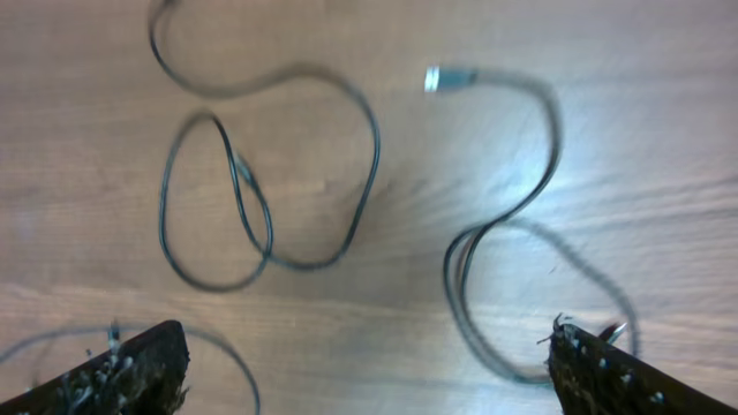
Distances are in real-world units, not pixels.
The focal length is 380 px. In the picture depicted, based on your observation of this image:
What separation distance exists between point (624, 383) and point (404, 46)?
1.150ft

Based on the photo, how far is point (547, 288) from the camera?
338mm

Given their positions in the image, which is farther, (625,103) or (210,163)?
(210,163)

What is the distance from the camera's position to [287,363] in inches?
15.24

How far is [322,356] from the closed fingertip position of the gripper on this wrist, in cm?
31.1

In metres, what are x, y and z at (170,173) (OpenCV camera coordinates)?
(-0.222, -0.038, 0.413)

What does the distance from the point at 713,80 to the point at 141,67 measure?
0.561 meters

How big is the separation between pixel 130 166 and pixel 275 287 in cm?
21.9

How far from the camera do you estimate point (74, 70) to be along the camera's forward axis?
438mm

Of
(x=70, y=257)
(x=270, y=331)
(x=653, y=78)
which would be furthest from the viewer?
(x=70, y=257)

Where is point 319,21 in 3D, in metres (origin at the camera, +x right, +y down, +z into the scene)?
(-0.051, -0.190, 0.379)

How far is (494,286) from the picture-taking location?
1.139 feet

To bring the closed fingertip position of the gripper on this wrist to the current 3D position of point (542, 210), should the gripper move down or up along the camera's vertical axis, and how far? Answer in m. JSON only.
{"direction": "up", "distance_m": 0.031}

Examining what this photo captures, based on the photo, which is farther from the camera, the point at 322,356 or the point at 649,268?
the point at 322,356

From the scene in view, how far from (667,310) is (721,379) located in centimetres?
6.8

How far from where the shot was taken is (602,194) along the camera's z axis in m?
0.329

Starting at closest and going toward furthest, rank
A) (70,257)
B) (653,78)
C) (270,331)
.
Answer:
(653,78), (270,331), (70,257)

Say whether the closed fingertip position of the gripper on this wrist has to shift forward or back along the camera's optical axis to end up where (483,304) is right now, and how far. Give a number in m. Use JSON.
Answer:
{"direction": "forward", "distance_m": 0.254}

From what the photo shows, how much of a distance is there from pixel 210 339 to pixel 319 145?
0.241m

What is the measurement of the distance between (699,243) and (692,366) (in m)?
0.104

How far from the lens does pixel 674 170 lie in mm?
318

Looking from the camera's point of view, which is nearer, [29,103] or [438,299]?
[438,299]

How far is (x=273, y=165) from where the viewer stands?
38.9 cm

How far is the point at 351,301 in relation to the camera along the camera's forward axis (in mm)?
374

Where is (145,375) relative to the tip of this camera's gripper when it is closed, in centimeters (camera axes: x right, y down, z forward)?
(-4.7, 0.2, -1.6)

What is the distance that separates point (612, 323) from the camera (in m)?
0.328

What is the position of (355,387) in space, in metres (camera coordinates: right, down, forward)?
(-0.015, 0.180, 0.373)
